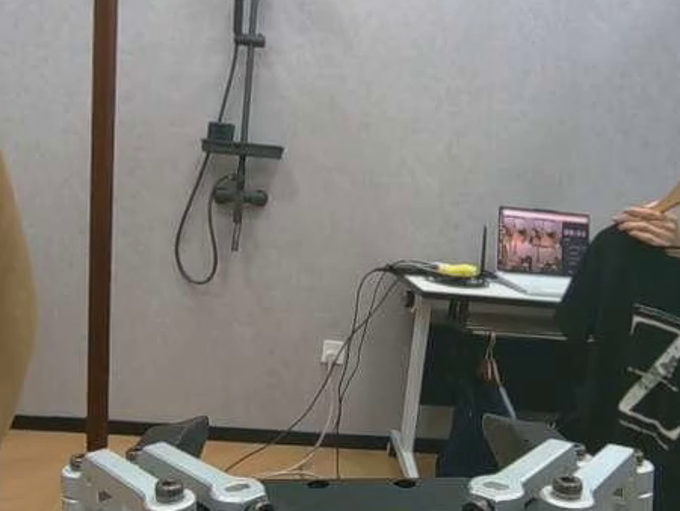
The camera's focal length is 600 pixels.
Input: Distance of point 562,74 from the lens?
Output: It's 2.22 m away.
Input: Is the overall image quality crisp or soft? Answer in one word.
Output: Soft
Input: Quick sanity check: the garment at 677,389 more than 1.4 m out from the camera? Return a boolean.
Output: False
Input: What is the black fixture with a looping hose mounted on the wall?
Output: A shower set
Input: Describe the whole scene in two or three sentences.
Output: A room with a plain grey wall has a black fixture with a hose mounted on it and a white-topped desk holding an open laptop. On the right, a hand holds up a black shirt with a pale printed design, while cables run from the desk down towards the floor. Silver and black gripper parts are visible along the bottom edge.
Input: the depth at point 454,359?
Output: The camera is 2.07 m from point 454,359.
